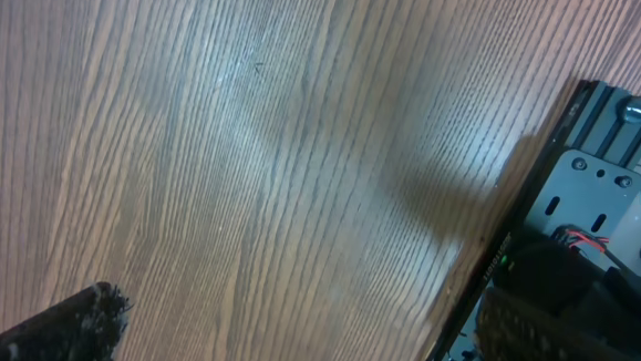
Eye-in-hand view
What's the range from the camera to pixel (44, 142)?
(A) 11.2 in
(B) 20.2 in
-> A
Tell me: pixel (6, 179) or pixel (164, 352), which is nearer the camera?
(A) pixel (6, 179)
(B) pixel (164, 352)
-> A
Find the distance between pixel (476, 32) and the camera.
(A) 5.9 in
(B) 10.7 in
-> B
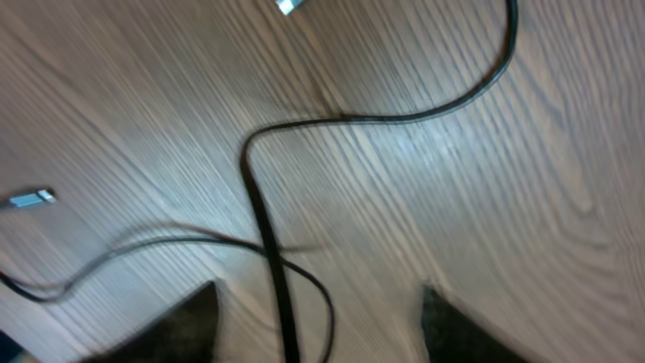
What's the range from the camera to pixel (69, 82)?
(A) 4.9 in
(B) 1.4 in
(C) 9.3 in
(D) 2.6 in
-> C
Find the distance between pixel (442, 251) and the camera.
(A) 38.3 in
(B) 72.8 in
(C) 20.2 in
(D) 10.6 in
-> D
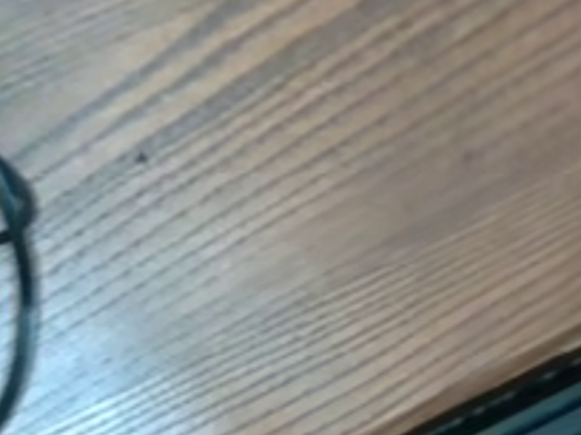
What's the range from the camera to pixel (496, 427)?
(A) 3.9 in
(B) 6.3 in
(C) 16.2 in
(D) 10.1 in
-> C
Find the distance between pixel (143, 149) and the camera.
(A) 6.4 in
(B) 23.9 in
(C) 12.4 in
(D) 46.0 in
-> C
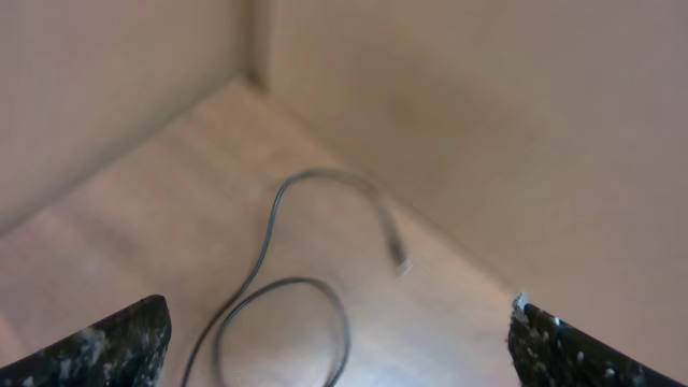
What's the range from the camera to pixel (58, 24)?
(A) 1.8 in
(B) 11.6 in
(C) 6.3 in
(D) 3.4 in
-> B
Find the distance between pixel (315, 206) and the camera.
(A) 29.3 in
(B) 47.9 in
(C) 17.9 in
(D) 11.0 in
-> C
